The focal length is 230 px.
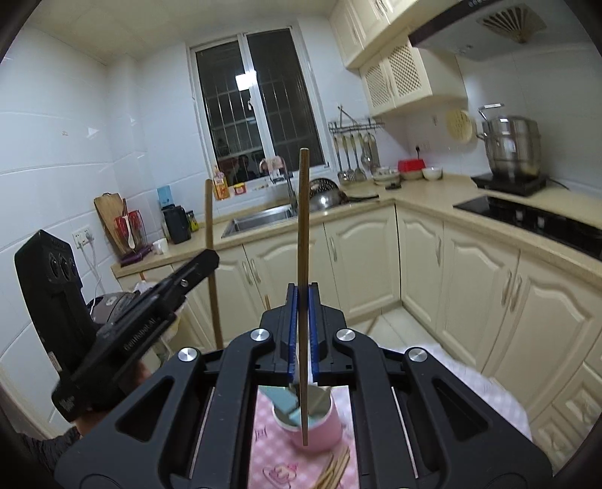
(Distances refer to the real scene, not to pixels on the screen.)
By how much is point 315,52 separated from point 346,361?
199.7cm

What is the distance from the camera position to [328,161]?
1.766 metres

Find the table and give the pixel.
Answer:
(485, 388)

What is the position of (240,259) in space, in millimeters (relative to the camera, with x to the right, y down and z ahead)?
(-326, 147, 1173)

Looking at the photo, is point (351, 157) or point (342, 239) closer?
point (342, 239)

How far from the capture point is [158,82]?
1.257 m

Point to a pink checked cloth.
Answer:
[271,451]

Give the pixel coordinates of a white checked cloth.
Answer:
[463, 376]

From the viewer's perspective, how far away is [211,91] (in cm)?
147.6

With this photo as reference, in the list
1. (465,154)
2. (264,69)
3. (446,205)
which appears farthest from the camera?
(264,69)

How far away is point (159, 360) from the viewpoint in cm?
90.5

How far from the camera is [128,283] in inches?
42.47

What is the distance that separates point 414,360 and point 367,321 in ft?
5.036

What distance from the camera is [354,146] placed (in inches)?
66.52

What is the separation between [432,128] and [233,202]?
1.578m

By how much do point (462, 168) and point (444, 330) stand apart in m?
1.020

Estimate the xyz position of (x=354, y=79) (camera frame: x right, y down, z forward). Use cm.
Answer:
(40.5, -121.5, 153.9)

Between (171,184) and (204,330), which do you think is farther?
(171,184)

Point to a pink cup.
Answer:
(320, 433)

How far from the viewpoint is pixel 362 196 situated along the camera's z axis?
1.350 m

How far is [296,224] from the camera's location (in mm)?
1173
